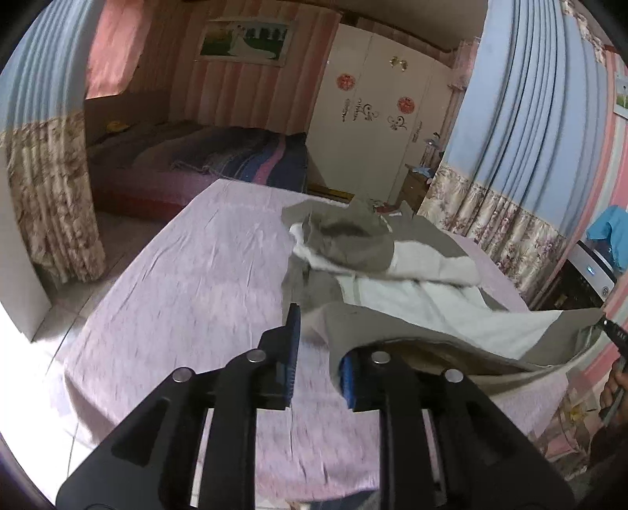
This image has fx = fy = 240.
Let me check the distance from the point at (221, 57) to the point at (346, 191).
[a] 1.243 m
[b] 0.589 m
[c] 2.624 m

[c]

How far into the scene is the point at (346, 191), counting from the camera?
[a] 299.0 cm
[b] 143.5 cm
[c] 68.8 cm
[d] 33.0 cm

[a]

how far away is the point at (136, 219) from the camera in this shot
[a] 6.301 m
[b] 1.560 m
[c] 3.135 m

[b]

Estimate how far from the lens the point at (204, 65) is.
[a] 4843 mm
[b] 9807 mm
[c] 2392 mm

[c]

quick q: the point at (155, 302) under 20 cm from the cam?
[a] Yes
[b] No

[b]

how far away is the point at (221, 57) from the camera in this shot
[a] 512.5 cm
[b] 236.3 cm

[b]

